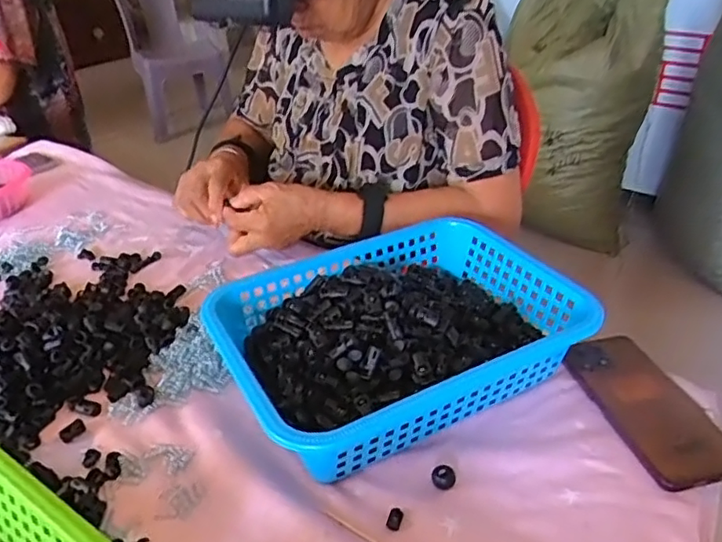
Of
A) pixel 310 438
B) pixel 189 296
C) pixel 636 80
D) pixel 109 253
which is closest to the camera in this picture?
pixel 310 438

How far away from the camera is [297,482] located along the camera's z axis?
1.476 feet

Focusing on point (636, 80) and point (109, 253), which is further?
point (636, 80)

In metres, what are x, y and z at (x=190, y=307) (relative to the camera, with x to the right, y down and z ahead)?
(-0.182, 0.039, 0.634)

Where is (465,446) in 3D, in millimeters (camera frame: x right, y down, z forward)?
(84, 140, 476)

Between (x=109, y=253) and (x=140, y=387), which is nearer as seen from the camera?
(x=140, y=387)

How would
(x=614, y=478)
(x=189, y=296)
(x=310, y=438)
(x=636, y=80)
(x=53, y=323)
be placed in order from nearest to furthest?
1. (x=310, y=438)
2. (x=614, y=478)
3. (x=53, y=323)
4. (x=189, y=296)
5. (x=636, y=80)

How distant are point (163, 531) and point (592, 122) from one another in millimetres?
1477

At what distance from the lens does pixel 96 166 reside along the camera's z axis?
1002 millimetres

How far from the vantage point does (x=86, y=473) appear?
466 mm

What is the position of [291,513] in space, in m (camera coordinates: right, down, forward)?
(-0.049, 0.171, 0.422)

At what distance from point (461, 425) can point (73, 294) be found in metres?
0.454

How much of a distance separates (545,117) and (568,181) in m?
0.193

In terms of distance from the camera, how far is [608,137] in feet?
5.123

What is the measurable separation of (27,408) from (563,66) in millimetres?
1478

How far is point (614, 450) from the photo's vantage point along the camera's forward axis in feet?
1.549

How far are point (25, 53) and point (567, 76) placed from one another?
1290 millimetres

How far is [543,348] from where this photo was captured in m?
0.472

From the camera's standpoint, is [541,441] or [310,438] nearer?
[310,438]

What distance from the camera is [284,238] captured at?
705mm

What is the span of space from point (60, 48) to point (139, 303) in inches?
41.18

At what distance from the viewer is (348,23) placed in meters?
0.674

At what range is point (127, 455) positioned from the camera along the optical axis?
18.81 inches
